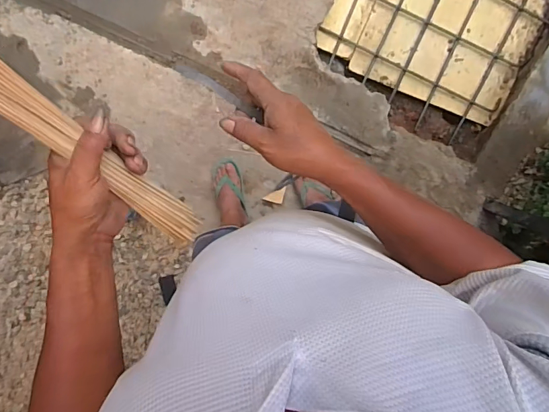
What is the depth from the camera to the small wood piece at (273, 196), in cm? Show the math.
Edges: (262, 199), (286, 190)
Real span parallel to the image plane ≈ 8.9 cm
Span in the image = √((286 − 262)² + (199 − 190)²) = 26 px
Focal length ≈ 420 px
Depth = focal length × real span / span in the image = 420 × 8.9 / 26 = 143.8 cm
